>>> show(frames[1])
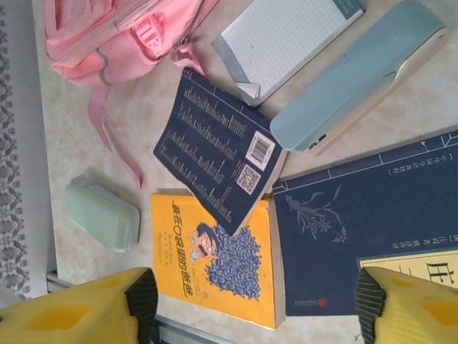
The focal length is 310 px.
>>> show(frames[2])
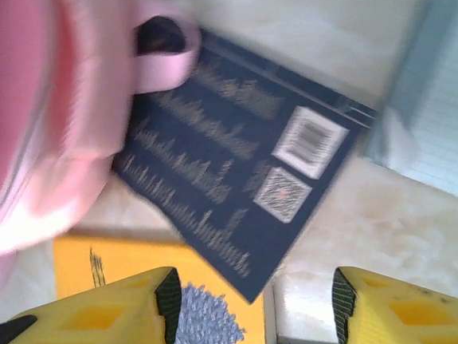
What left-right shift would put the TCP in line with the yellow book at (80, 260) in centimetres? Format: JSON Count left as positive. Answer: {"left_cm": 15.1}
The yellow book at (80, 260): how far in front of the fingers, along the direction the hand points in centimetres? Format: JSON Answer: {"answer_cm": 13.7}
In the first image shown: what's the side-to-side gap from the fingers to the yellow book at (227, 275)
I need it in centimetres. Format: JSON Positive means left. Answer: {"left_cm": 3.3}
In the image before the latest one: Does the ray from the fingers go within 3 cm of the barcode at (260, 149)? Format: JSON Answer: {"answer": false}
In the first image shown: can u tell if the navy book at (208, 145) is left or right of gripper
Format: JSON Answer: {"answer": "left"}
